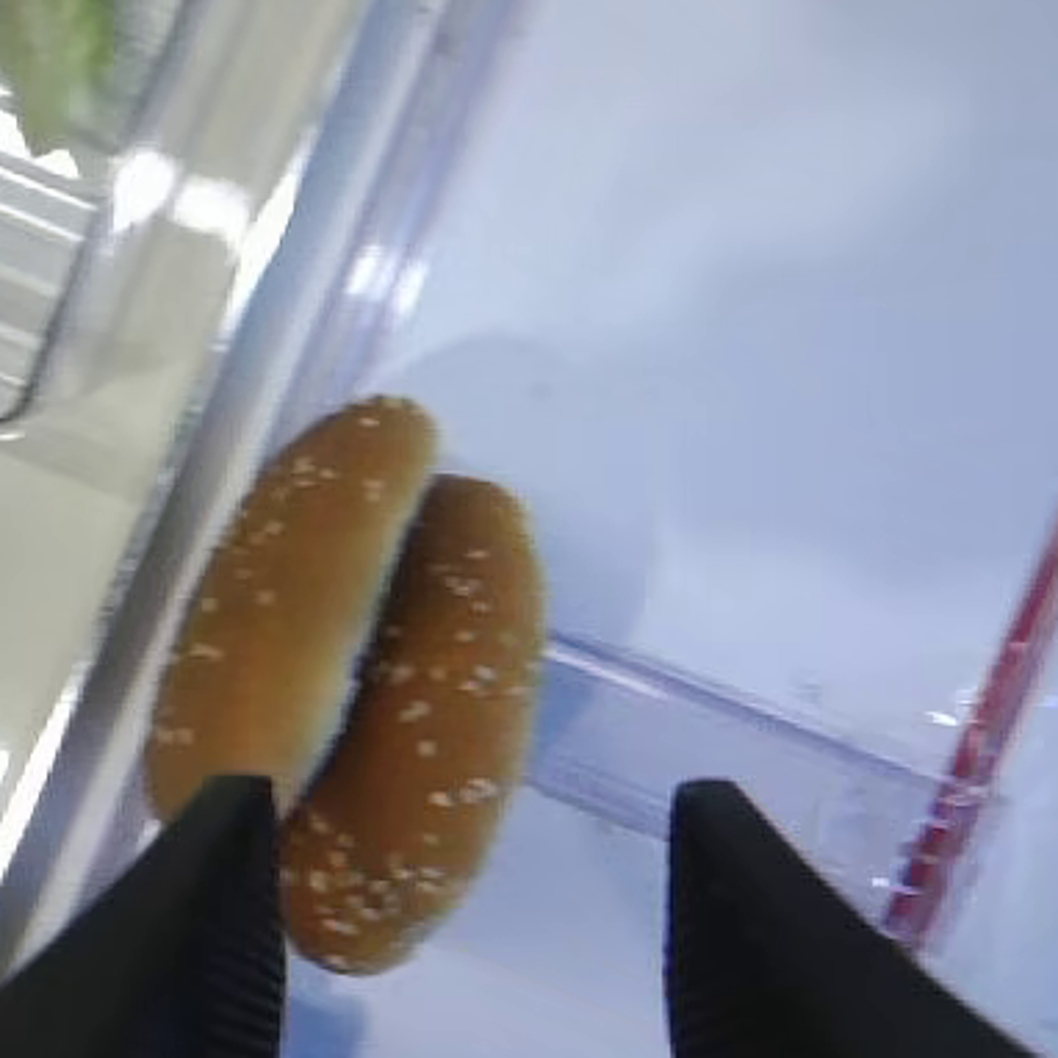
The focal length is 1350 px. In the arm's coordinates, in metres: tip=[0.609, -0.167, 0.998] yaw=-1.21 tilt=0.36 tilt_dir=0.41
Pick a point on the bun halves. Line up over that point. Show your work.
Bun halves: at (358, 715)
Going straight down, the gripper lands at: (480, 705)
Gap right in the image ≈ -0.020 m
Gap up in the image ≈ -0.003 m
Image right, in the arm's axes = (cos(yaw), sin(yaw)) = (cos(-1.21), sin(-1.21)) = (0.353, -0.936)
Image up, in the arm's axes = (-sin(yaw), cos(yaw)) = (0.936, 0.353)
Move = gap right · image right + gap up · image up = -0.020 · (0.353, -0.936) + (-0.003) · (0.936, 0.353) = (-0.010, 0.018) m
Goal = tip + move = (0.609, -0.167) + (-0.010, 0.018) = (0.599, -0.149) m
Distance to move = √((-0.010)² + 0.018²) = 0.021 m
Lined up to begin with (within 0.02 m)? 0.021 ≥ 0.02, so no
